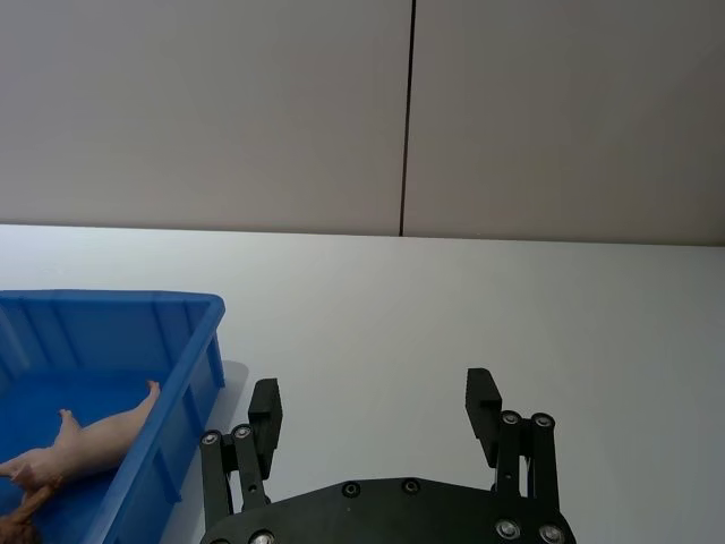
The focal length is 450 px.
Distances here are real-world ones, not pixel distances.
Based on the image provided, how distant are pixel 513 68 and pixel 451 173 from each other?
0.127m

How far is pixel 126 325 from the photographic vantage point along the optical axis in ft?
1.086

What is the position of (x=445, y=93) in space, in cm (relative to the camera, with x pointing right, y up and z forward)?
(9.2, 19.4, 48.2)

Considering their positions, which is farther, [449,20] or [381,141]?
[381,141]

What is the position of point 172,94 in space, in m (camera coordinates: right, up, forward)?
(-0.214, 0.203, 0.505)

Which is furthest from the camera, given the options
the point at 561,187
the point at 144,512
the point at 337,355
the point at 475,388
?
the point at 561,187

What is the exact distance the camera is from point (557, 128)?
490mm

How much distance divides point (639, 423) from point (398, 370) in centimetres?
18.0

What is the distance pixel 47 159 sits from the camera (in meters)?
0.554

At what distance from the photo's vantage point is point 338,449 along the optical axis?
0.989 ft

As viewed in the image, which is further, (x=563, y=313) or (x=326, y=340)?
(x=563, y=313)

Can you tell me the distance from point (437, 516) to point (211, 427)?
0.248 metres

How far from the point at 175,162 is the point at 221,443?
48.0 centimetres

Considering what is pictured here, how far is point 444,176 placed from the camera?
0.529 meters

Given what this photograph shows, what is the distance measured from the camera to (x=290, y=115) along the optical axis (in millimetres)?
506

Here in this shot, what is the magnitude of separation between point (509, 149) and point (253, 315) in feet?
1.103

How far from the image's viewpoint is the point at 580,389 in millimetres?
349

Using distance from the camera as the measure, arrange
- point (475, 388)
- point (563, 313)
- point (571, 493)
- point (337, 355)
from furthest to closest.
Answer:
point (563, 313)
point (337, 355)
point (571, 493)
point (475, 388)

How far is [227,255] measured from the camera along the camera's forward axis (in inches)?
20.41

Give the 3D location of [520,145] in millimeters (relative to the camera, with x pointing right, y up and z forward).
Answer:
(181, 144, 503)

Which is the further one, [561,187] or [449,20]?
[561,187]

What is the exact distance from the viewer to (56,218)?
595mm

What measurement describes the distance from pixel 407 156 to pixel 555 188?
0.589 ft
